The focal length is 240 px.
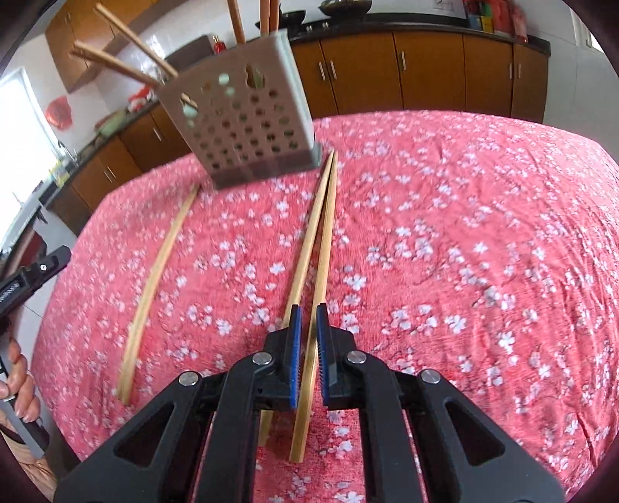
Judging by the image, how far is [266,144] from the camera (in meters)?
0.217

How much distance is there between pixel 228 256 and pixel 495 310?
0.658ft

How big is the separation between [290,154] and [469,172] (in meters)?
0.179

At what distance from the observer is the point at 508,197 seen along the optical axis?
154 millimetres

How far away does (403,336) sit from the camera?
0.120 m

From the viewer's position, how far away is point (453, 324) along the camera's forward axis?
114mm

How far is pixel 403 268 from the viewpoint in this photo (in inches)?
5.73

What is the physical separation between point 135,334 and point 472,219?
11.60 inches

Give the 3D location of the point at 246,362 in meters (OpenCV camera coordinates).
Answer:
(-0.020, 0.036, 0.070)

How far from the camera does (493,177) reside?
0.173 meters

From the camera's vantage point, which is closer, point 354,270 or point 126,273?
point 354,270

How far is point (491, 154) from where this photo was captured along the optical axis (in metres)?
0.193

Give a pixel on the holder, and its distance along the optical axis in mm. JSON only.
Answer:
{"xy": [247, 120], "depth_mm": 194}

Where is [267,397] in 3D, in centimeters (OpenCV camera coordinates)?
(-1.2, 4.3, 6.0)

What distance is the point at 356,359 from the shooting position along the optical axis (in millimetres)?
71

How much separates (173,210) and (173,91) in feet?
0.518

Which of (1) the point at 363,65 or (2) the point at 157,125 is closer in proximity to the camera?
(1) the point at 363,65

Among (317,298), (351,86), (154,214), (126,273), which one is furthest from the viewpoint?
(351,86)
